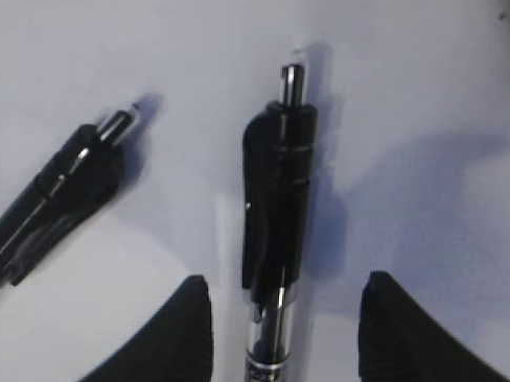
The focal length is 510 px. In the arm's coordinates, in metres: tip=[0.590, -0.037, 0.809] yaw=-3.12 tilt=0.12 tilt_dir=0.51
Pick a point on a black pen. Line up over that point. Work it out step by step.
Black pen: at (79, 180)
Spot straight below the gripper: (282, 285)
Offset right in the image ~ -0.046 m
Offset up in the image ~ 0.025 m
Image right, in the arm's axes = (cos(yaw), sin(yaw)) = (cos(-3.12), sin(-3.12)) = (-1.000, -0.022)
Image up, in the arm's axes = (-sin(yaw), cos(yaw)) = (0.022, -1.000)
Move = offset right * image right + offset up * image up = -0.046 * (-1.000, -0.022) + 0.025 * (0.022, -1.000) = (0.047, -0.024) m
New position = tip + move = (0.590, -0.037) + (0.047, -0.024) = (0.637, -0.061) m
Length of the move = sqrt(0.047**2 + (-0.024)**2) = 0.053 m
Lined up before moving (within 0.02 m)? 0.053 >= 0.02, so no
